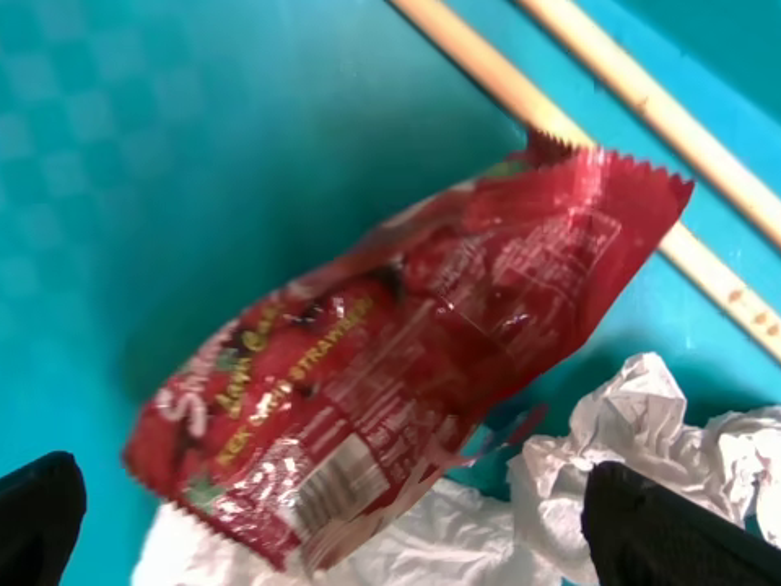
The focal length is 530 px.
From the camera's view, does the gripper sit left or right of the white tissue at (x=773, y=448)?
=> left
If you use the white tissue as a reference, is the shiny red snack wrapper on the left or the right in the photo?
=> left
